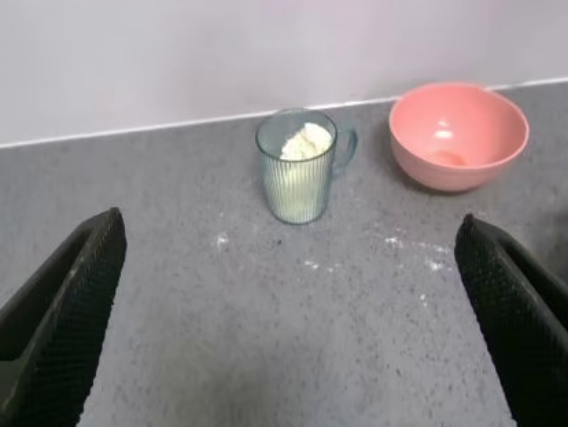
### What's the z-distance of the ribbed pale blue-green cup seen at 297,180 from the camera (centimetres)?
Around 45.6 centimetres

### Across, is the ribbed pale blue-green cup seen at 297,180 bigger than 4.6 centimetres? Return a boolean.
True

